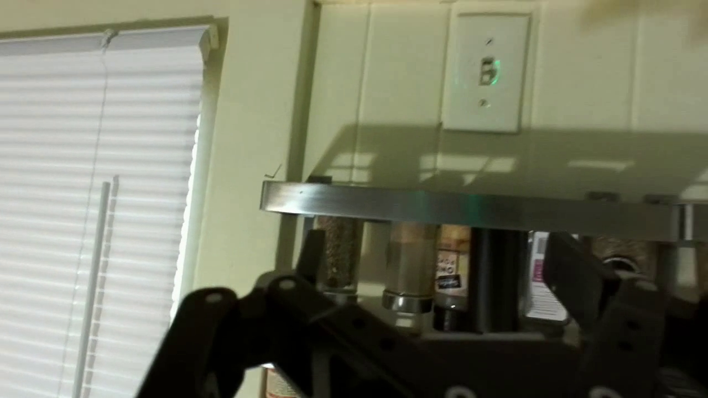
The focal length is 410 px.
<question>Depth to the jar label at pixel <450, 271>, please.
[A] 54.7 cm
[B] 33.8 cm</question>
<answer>B</answer>
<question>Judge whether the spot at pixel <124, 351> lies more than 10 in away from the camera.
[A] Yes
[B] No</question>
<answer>A</answer>
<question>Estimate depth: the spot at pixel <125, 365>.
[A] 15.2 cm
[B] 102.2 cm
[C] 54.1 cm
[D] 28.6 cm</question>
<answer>C</answer>
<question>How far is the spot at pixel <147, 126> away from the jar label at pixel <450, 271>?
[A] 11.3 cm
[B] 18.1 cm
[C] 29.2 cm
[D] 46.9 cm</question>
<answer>D</answer>
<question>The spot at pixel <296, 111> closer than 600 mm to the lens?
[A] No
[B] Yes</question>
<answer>B</answer>
